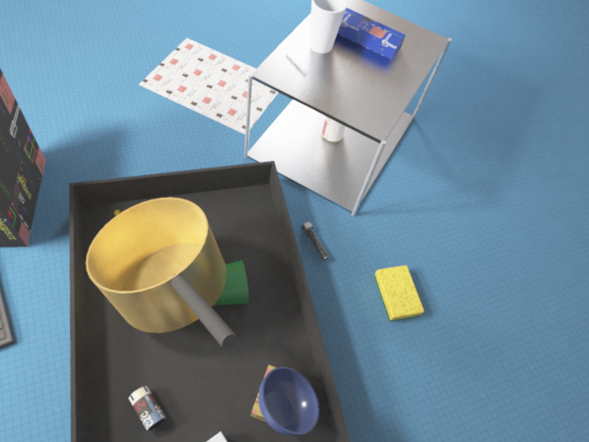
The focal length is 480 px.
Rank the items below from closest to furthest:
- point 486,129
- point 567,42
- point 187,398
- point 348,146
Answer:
point 187,398 < point 348,146 < point 486,129 < point 567,42

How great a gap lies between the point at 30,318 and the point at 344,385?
56.6 cm

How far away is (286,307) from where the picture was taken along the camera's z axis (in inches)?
36.19

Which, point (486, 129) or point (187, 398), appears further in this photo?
point (486, 129)

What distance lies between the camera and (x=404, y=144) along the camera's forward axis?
1.18 metres

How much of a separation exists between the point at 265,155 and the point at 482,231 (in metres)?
0.51

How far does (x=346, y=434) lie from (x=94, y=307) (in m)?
0.49

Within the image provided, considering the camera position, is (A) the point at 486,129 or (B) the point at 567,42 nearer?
(A) the point at 486,129

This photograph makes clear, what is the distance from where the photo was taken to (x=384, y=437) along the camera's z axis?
821 mm

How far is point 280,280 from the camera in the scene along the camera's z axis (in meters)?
0.95

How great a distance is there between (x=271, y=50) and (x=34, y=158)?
656mm

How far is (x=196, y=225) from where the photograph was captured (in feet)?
2.83

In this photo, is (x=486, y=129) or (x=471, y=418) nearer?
(x=471, y=418)

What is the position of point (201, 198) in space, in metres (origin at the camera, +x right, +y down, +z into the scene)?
(-0.197, -0.048, 1.025)

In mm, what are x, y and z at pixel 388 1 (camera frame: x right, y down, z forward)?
(288, -671, 1485)

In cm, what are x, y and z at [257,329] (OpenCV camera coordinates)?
(-6.8, 19.9, 89.0)

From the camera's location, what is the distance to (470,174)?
115.6cm

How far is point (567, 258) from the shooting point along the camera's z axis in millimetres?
1062

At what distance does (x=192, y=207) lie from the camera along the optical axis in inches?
32.45

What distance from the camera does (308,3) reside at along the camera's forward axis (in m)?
1.43

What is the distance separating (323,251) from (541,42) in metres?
1.04

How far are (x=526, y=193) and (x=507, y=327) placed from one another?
1.169 ft

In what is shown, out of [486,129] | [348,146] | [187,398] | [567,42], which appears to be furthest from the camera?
[567,42]
